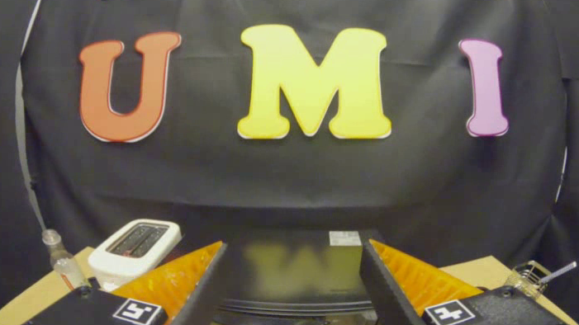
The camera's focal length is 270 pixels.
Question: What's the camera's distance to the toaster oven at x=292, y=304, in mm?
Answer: Approximately 248 mm.

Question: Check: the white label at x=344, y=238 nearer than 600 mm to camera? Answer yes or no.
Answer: yes

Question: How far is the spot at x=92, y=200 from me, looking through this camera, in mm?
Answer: It's 579 mm away.

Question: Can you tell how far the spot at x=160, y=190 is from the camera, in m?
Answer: I'd say 0.596 m.

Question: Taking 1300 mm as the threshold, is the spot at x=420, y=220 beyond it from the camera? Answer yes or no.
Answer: no

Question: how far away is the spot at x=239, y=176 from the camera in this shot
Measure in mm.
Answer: 604 mm.

